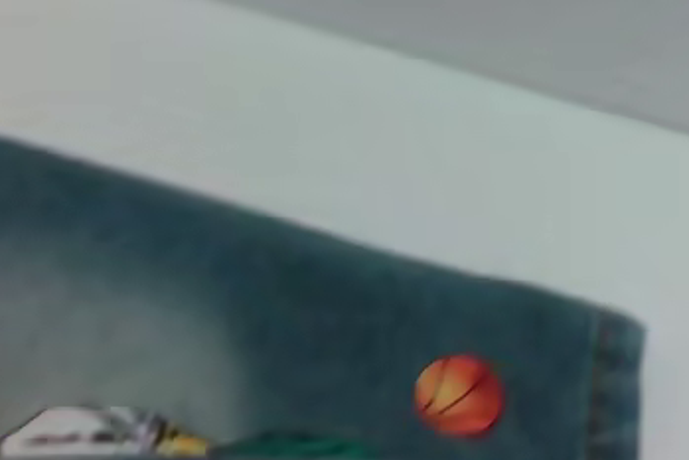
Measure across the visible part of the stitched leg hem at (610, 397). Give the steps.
Physical size ≈ 1.6 cm
Endpoints: (591, 397), (640, 399)
Size in the image = sqrt((640 - 591)^2 + (399 - 397)^2) = 49 px
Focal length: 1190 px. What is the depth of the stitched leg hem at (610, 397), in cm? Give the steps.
Distance = focal length * physical size / size in the image = 1190 * 1.6 / 49 = 38.9 cm
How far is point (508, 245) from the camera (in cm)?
42.7
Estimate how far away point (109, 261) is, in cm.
38.6
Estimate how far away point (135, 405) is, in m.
0.351
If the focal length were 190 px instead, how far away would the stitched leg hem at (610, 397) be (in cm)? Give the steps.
Distance = focal length * physical size / size in the image = 190 * 1.6 / 49 = 6.2 cm
